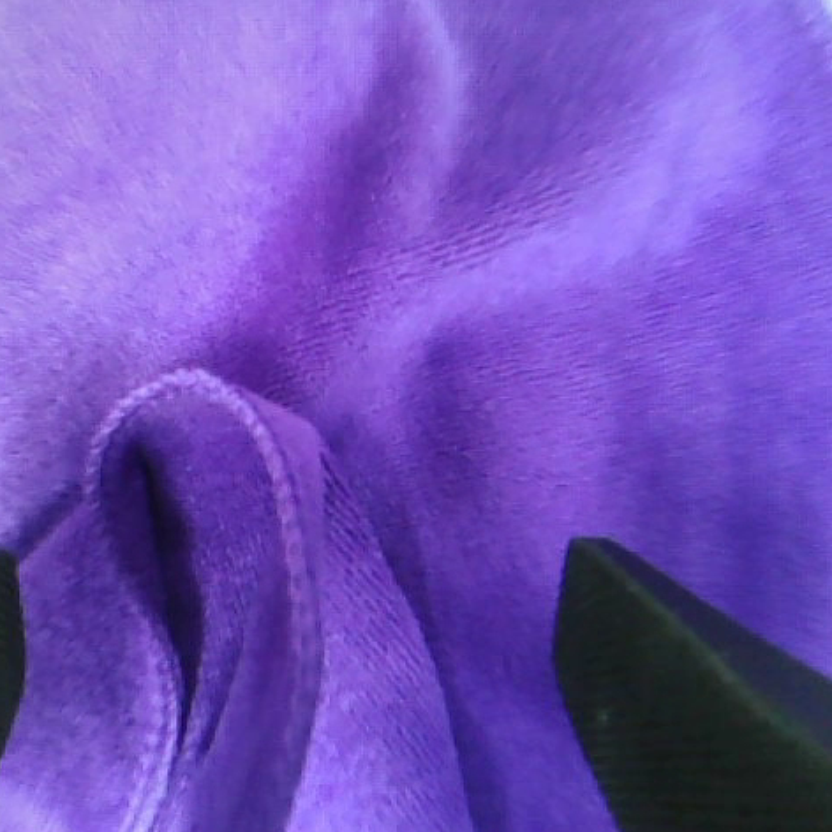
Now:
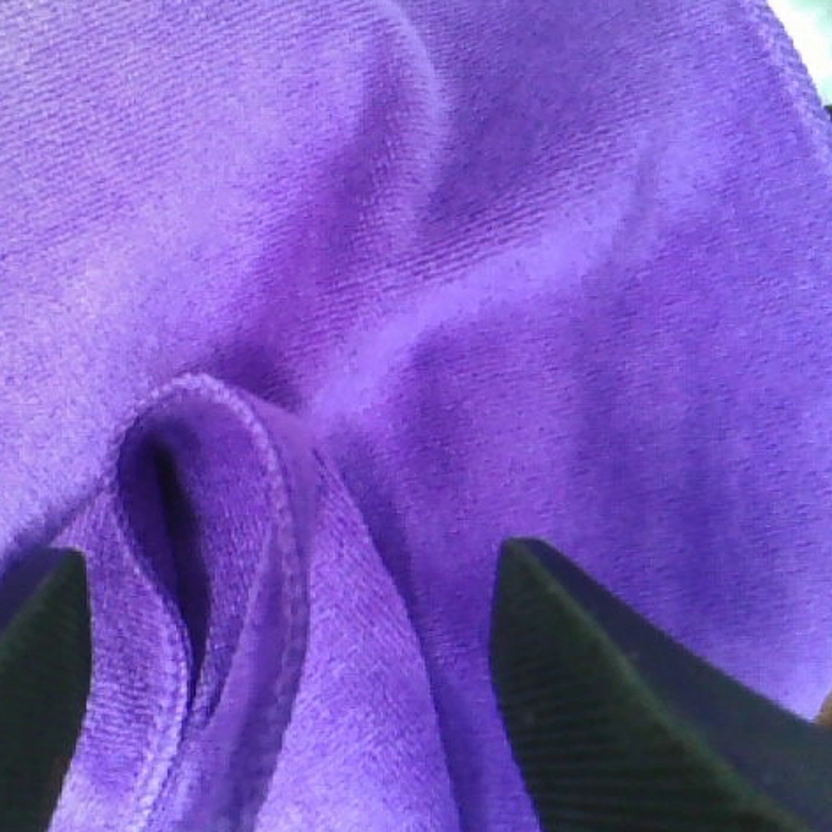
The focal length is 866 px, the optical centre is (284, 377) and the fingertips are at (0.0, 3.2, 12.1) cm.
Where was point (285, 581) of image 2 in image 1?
[294, 608]
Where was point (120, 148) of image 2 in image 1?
[106, 119]
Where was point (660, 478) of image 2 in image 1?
[702, 486]
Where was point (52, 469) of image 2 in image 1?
[27, 476]
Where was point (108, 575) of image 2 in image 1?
[89, 594]
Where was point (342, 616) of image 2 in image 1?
[352, 640]
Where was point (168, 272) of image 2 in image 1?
[158, 257]
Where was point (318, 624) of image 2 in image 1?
[324, 650]
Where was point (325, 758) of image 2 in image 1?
[332, 803]
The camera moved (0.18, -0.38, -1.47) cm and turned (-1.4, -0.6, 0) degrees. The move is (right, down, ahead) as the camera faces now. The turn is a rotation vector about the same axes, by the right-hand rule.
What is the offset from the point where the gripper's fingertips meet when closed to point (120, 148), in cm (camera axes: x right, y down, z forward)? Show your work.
Same point in image 1: (106, 119)
Lens distortion: small
With the camera's turn undone = (106, 119) rotated by (1.4, 0.6, 0) degrees = (114, 96)
Shift in y = 96 − 148 = -52 px
Pixels from centre = 96 − 377 = -281 px
Depth = (focal length × move down − pixels from centre × move ahead) / shift = (866 × (-0.38) − (-281) × (-1.47)) / (-52) = (-329.08 − 413.07) / (-52) = -742.15 / (-52) = 14.3 cm
Right of the camera = (x − centre x) × depth / focal length = (120 − 284) × 14.3 / 866 = -2.7 cm
Down from the camera = (y − centre y) × depth / focal length = (148 − 377) × 14.3 / 866 = -3.8 cm
From the fingertips = (right, down, depth) − fingertips = (-2.7, -3.8, 14.3) − (0.0, 3.2, 12.1) = (-2.7, -7.0, 2.2) cm
If I closed now, would that point be between the fingertips? no
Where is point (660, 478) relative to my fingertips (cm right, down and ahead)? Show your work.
Same point in image 1: (702, 486)
Lens distortion: small
With the camera's turn undone = (702, 486) rotated by (1.4, 0.6, 0) degrees = (712, 465)
Shift in x = 712 − 660 = 52 px
Pixels from centre = 712 − 284 = 428 px
Depth = (focal length × move right − pixels from centre × move ahead) / shift = (866 × 0.18 − 428 × (-1.47)) / 52 = (155.88 − (-629.16)) / 52 = 785.04 / 52 = 15.1 cm
Right of the camera = (x − centre x) × depth / focal length = (660 − 284) × 15.1 / 866 = 6.6 cm
Down from the camera = (y − centre y) × depth / focal length = (478 − 377) × 15.1 / 866 = 1.8 cm
From the fingertips = (right, down, depth) − fingertips = (6.6, 1.8, 15.1) − (0.0, 3.2, 12.1) = (6.6, -1.4, 3.0) cm
If I closed now, would that point be between the fingertips? no
